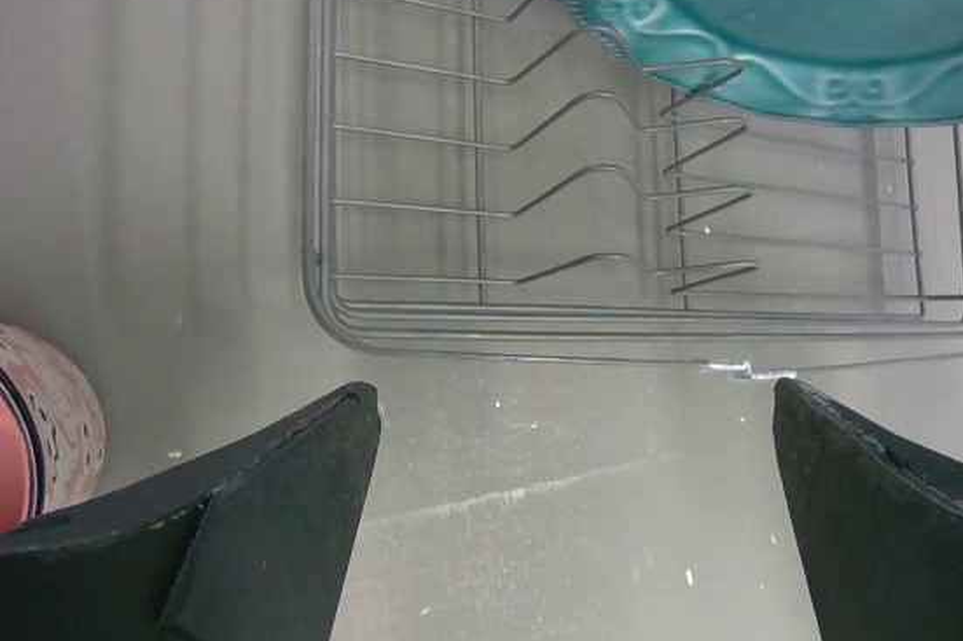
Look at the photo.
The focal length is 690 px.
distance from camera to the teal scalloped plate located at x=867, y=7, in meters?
0.238
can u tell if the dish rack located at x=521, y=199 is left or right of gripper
left
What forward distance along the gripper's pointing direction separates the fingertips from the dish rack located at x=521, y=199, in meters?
0.170
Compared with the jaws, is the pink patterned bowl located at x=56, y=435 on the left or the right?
left
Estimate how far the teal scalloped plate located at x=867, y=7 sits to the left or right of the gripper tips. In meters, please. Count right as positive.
0.103
